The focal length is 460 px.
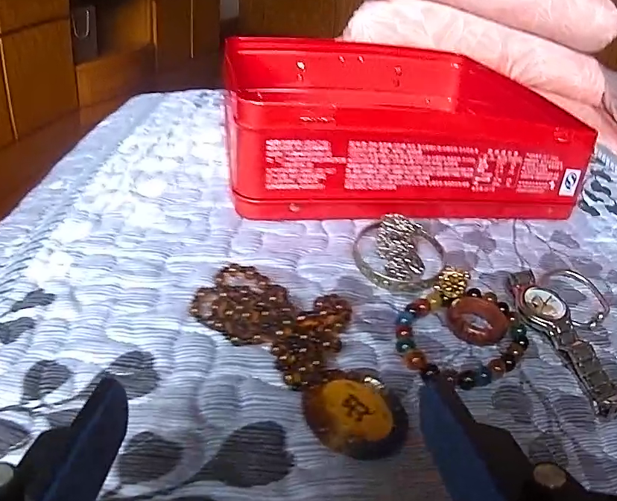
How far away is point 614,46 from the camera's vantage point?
2680 millimetres

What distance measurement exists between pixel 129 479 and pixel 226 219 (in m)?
0.162

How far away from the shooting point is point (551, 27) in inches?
33.06

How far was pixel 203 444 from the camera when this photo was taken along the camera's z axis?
0.464ft

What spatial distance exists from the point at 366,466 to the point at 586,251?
0.740 feet

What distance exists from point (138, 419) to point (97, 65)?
1982 millimetres

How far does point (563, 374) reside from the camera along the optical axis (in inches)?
7.10

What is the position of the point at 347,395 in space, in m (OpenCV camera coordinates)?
(0.014, 0.051, 0.155)

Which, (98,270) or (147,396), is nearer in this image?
(147,396)

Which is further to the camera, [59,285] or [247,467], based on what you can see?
[59,285]

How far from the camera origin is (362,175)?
25.3cm

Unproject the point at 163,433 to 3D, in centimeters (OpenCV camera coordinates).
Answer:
(-4.9, 6.3, 14.3)

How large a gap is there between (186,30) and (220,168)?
249.3cm

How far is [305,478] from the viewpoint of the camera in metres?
0.135

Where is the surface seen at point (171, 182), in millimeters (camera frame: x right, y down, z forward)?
(-89, -45, 288)

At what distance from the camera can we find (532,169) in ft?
0.888

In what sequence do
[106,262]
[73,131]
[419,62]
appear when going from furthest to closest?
[73,131] > [419,62] > [106,262]

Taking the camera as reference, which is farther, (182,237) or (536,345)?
(182,237)

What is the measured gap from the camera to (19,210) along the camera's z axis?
0.831 ft

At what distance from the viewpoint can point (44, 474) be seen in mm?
65

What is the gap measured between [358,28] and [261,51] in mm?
686

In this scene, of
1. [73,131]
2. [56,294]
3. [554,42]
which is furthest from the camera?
[73,131]

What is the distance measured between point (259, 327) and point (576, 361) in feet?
0.477
